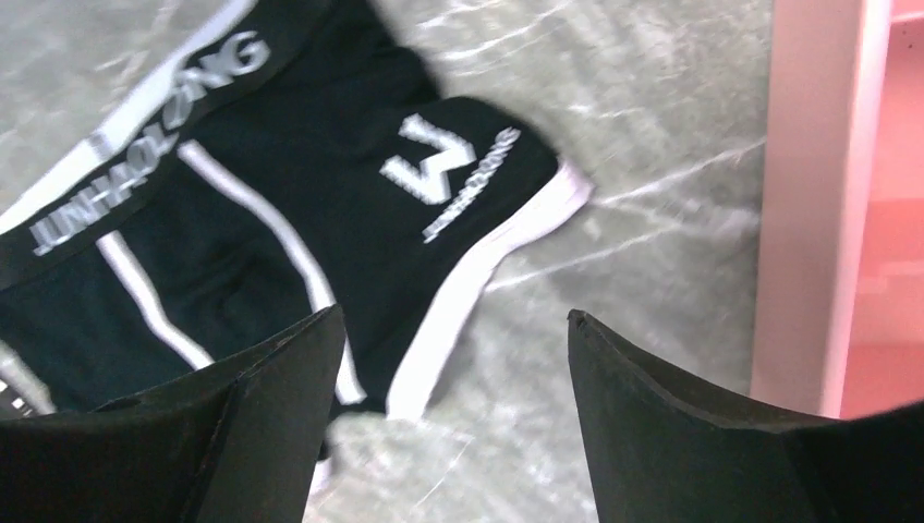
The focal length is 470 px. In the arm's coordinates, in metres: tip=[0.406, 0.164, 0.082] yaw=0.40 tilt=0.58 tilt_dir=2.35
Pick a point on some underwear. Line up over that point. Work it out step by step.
Underwear: pixel (271, 185)
Spot straight below the gripper: (495, 249)
Gap right in the image ~ -0.105 m
Gap up in the image ~ 0.027 m
Image right, in the arm's axes = (cos(yaw), sin(yaw)) = (cos(0.40), sin(0.40)) = (0.921, 0.389)
Image up, in the arm's axes = (-sin(yaw), cos(yaw)) = (-0.389, 0.921)
Move = gap right * image right + gap up * image up = -0.105 * (0.921, 0.389) + 0.027 * (-0.389, 0.921) = (-0.107, -0.016) m
New position = tip + move = (0.406, 0.164) + (-0.107, -0.016) = (0.299, 0.148) m
Distance to move = sqrt((-0.107)**2 + (-0.016)**2) = 0.108 m
Already lined up (within 0.02 m)? 0.108 >= 0.02, so no
